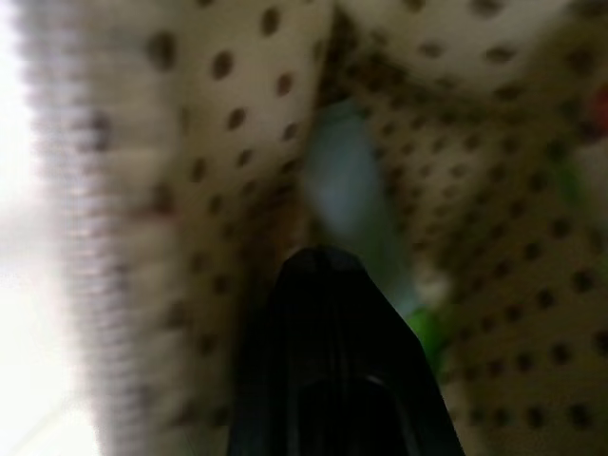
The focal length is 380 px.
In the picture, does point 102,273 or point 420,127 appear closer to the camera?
point 102,273

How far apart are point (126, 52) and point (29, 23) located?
0.02 meters

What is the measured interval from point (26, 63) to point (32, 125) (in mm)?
16

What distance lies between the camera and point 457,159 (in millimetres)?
102

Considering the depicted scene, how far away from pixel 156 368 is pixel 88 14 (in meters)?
0.05

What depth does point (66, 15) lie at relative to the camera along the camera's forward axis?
0.151 feet

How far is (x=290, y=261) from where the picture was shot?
80mm

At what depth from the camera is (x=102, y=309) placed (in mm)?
52

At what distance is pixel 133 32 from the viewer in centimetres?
4.5

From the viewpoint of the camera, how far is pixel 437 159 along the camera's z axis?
0.11m

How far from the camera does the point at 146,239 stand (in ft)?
0.17

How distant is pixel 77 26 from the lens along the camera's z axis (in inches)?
1.80

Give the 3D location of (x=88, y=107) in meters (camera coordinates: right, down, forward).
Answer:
(-0.027, -0.015, 0.047)

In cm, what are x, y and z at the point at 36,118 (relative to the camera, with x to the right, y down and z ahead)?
(-4.2, -1.8, 6.0)

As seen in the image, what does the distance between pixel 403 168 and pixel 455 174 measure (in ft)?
0.05

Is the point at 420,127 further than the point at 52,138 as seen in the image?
Yes

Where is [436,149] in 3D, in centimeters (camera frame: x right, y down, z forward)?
(3.9, -2.2, 10.4)

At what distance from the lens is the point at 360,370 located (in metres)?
0.06

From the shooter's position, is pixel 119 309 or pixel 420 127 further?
pixel 420 127
